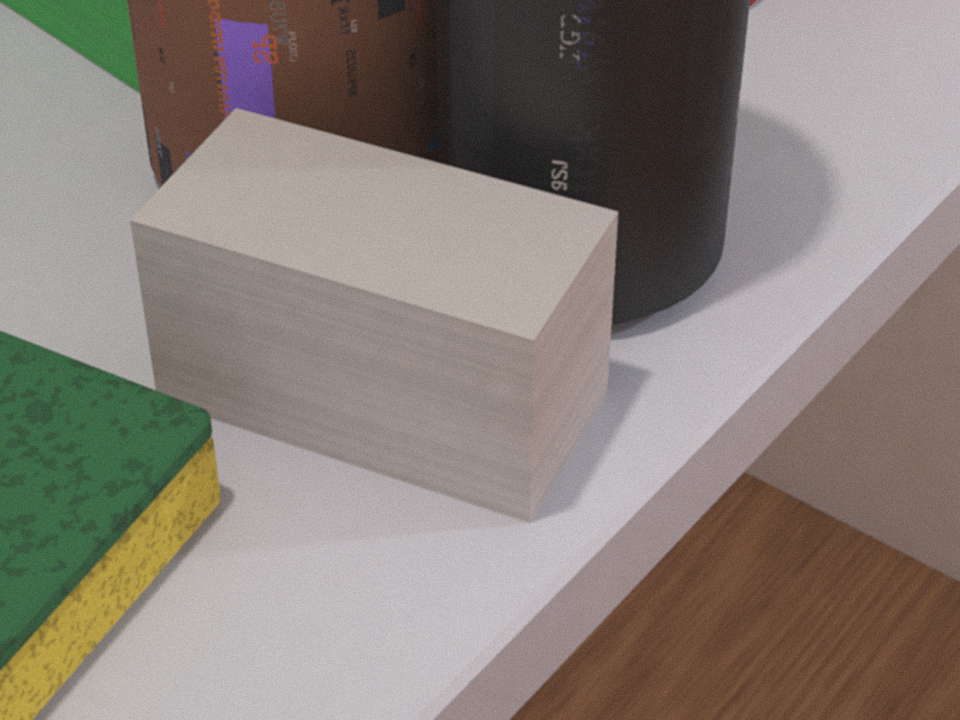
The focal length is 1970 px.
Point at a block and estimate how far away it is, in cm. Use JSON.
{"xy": [380, 308], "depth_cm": 39.2}
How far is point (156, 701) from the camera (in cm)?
37.9
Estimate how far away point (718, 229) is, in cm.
45.7
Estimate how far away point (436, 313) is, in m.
0.386
